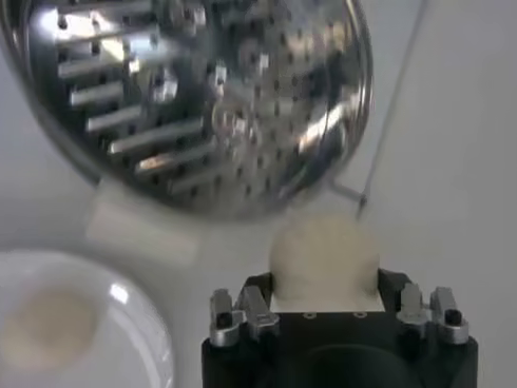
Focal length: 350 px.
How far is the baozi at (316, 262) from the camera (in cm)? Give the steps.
True size ≈ 7.3 cm
Endpoints: (269, 262), (378, 262)
Apparent size = 378 - 269 = 109 px
Distance = focal length * true size / apparent size = 350 * 7.3 / 109 = 23.4 cm
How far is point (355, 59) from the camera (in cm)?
36.3
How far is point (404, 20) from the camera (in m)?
0.677
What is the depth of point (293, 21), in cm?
37.1
